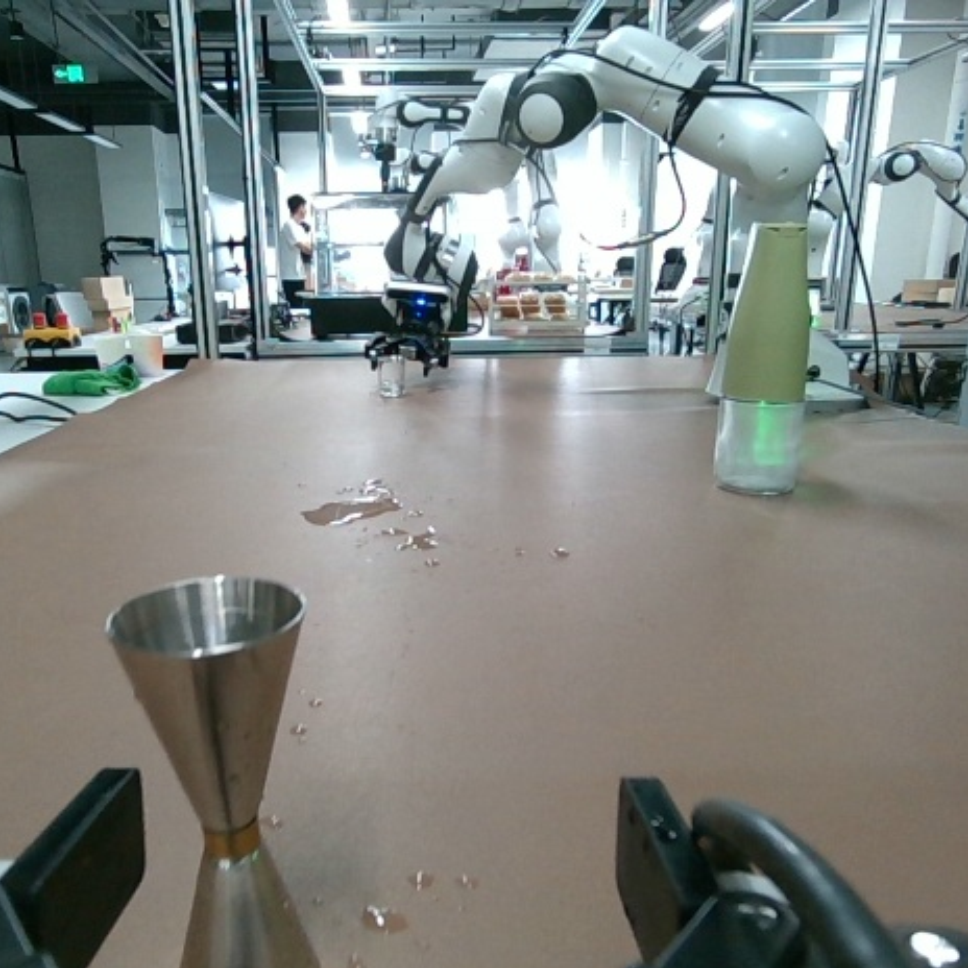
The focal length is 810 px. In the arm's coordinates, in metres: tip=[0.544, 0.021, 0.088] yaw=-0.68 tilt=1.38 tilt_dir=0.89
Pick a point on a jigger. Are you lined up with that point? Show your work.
Jigger: pixel (211, 772)
Spot straight below the gripper: below the image
Gap right in the image ≈ -0.044 m
Gap up in the image ≈ 0.034 m
Image right, in the arm's axes = (cos(yaw), sin(yaw)) = (cos(-0.68), sin(-0.68)) = (0.778, -0.629)
Image up, in the arm's axes = (-sin(yaw), cos(yaw)) = (0.629, 0.778)
Move = gap right * image right + gap up * image up = -0.044 * (0.778, -0.629) + 0.034 * (0.629, 0.778) = (-0.013, 0.054) m
Target = tip + move = (0.544, 0.021) + (-0.013, 0.054) = (0.531, 0.075) m
Length of the move = sqrt((-0.013)^2 + 0.054^2) = 0.056 m
Lined up (within 0.02 m)? 0.056 >= 0.02, so no
